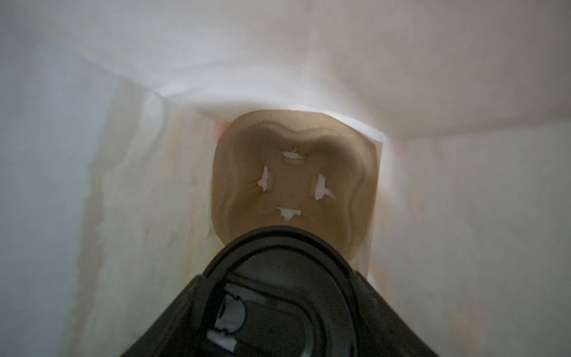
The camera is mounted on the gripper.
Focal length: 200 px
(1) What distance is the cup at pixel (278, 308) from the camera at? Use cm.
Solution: 7.6 cm from the camera.
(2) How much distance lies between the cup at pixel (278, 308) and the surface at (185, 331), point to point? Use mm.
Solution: That's roughly 35 mm.
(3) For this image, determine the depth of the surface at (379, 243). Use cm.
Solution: Maybe 17.4 cm.
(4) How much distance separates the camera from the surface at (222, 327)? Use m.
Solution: The depth is 0.076 m.
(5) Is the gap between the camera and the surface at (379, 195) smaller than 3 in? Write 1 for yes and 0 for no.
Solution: 0
